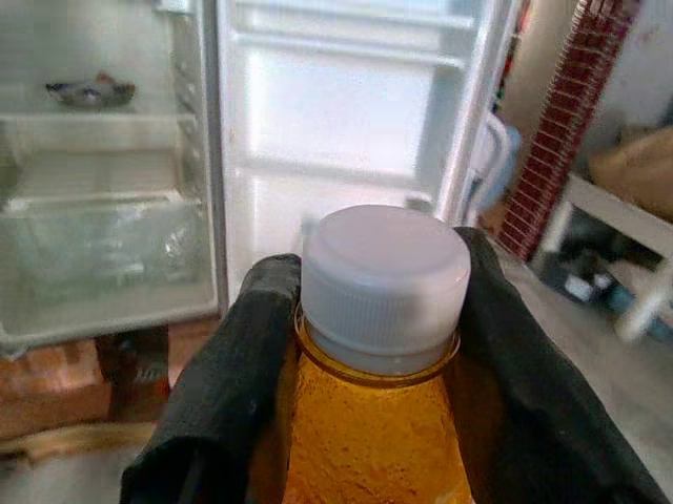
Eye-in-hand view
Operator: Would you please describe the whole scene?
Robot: Dark gripper fingers hold an amber bottle with a white cap in front of an open refrigerator. The fridge looks mostly empty, with a small dish on one shelf, and there are bricks beneath it. To the right are a tall dark red object with a grid-like pattern and a low white piece of furniture with items on and under it.
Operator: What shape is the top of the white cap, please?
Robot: It is round.
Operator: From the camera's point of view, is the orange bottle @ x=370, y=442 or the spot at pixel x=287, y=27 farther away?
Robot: spot at pixel x=287, y=27
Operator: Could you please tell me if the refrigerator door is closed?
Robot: No, it is open.
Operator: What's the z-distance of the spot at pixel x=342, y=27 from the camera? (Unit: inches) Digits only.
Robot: 22
